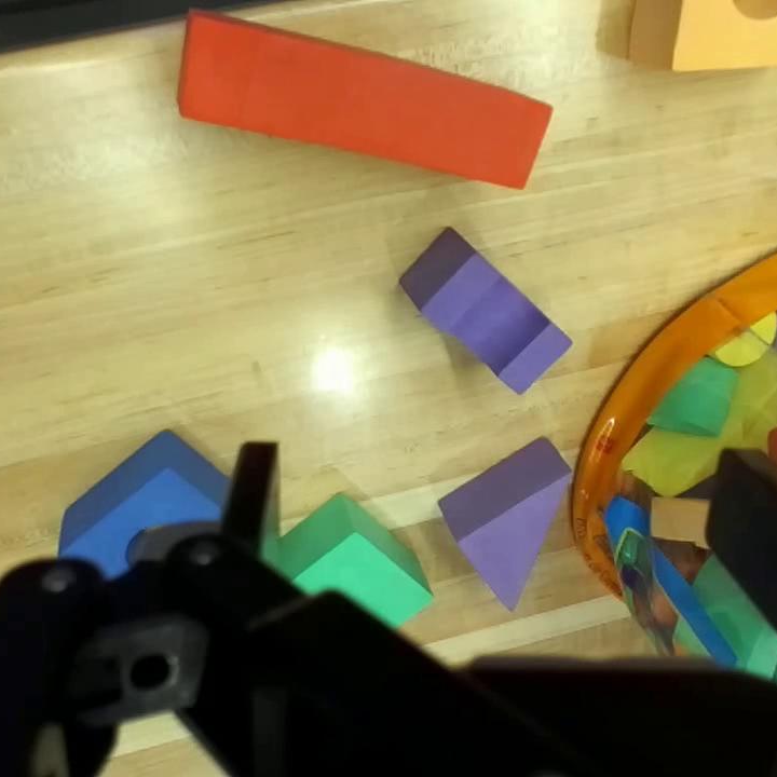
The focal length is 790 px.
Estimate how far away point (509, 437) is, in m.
0.455
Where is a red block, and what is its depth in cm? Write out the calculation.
Location: (283, 84)
Edges: (184, 62), (542, 139)
Apparent size = √((542 − 184)² + (139 − 62)²) = 366 px
Physical size ≈ 14.9 cm
Distance = focal length × physical size / apparent size = 790 × 14.9 / 366 = 32.2 cm
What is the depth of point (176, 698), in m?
0.113
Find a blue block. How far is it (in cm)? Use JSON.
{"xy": [163, 489], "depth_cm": 38.0}
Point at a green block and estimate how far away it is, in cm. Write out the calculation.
Location: (340, 554)
Edges: (302, 522), (408, 617)
Apparent size = √((408 − 302)² + (617 − 522)²) = 142 px
Physical size ≈ 8.2 cm
Distance = focal length × physical size / apparent size = 790 × 8.2 / 142 = 45.6 cm
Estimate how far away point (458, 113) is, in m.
0.321
